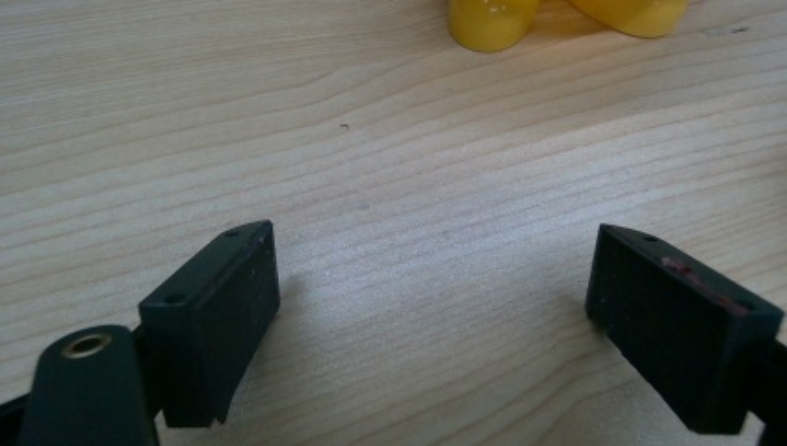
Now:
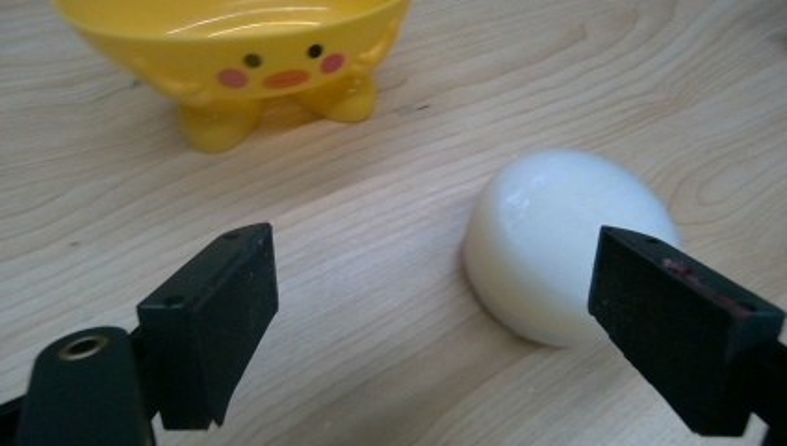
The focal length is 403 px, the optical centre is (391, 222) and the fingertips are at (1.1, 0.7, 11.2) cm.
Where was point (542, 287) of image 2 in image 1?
out of view
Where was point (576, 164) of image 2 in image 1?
out of view
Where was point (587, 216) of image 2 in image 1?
out of view
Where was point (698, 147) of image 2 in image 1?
out of view
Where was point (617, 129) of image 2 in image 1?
out of view
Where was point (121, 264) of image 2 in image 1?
[394, 156]
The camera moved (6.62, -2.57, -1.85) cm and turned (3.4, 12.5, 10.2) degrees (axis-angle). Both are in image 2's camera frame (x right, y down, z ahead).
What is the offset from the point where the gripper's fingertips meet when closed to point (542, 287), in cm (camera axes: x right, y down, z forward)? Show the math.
Same point in image 1: out of view, so can't triangulate
Estimated depth ≈ 11.8 cm
Right of the camera = (x - centre x) × depth / focal length = (542 - 391) × 11.8 / 403 = 4.4 cm
Down from the camera = (y - centre y) × depth / focal length = (287 - 222) × 11.8 / 403 = 1.9 cm
Offset = (right, down, depth) - fingertips = (4.4, 1.9, 11.8) - (1.1, 0.7, 11.2) = (3.3, 1.2, 0.6) cm
Between the fingers? maybe
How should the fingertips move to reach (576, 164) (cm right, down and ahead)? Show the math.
Same point in image 1: out of view, so can't triangulate
Estimated depth ≈ 13.5 cm
Right of the camera = (x - centre x) × depth / focal length = (576 - 391) × 13.5 / 403 = 6.2 cm
Down from the camera = (y - centre y) × depth / focal length = (164 - 222) × 13.5 / 403 = -1.9 cm
Offset = (right, down, depth) - fingertips = (6.2, -1.9, 13.5) - (1.1, 0.7, 11.2) = (5.1, -2.6, 2.3) cm
Between the fingers? no
